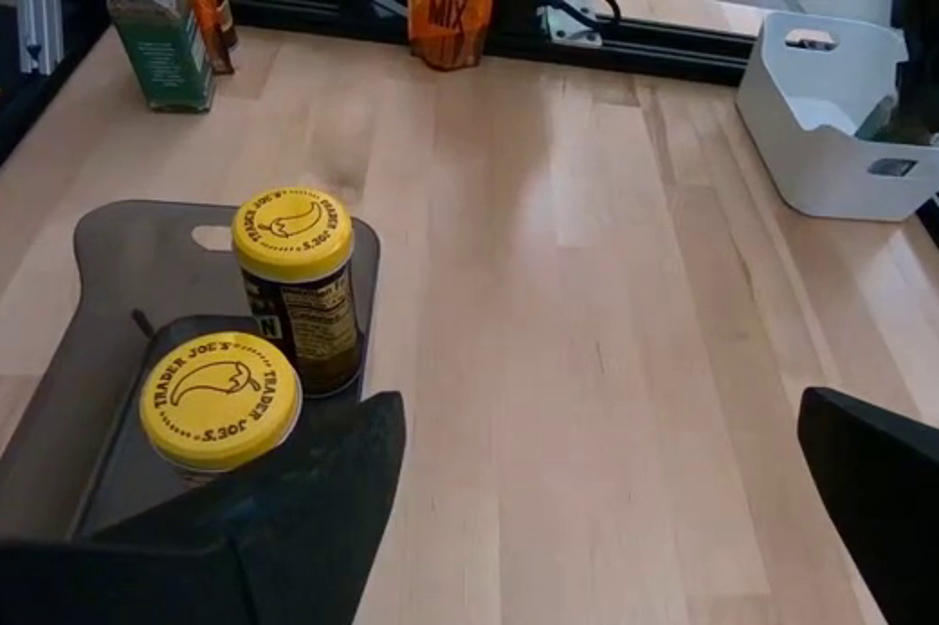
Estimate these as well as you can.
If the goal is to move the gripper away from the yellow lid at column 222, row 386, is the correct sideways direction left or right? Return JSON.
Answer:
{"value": "right"}
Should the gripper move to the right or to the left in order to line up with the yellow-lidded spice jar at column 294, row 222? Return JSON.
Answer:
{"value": "left"}
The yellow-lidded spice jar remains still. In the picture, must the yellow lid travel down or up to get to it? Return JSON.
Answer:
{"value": "up"}
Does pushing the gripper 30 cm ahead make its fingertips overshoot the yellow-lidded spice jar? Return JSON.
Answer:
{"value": true}
